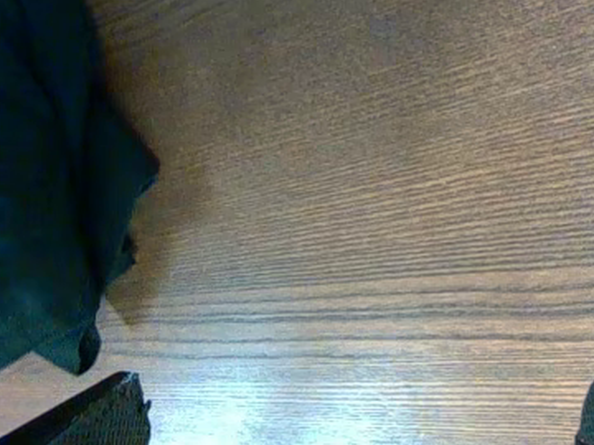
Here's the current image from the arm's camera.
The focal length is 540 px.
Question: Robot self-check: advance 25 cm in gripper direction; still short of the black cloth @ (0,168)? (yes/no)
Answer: no

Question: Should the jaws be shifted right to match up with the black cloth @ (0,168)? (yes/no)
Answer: no

